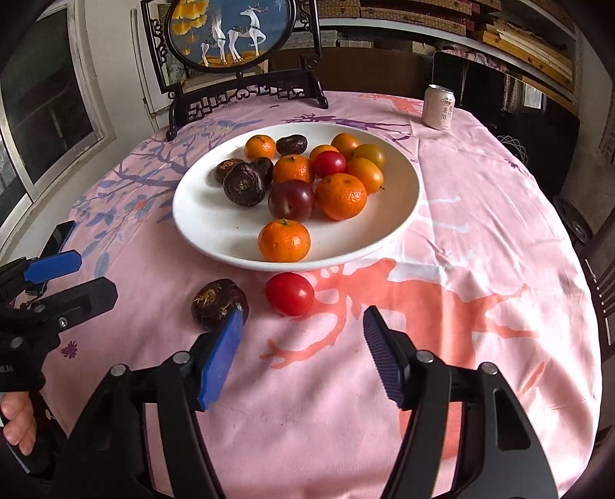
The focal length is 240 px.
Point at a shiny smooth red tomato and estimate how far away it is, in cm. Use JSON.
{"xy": [289, 293], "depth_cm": 15.1}
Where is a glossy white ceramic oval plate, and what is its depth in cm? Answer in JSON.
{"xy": [400, 214], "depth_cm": 18.5}
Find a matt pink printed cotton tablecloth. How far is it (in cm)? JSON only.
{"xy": [481, 238], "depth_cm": 18.9}
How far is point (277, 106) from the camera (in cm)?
48.4
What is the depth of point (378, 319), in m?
0.10
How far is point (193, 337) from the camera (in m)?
0.15
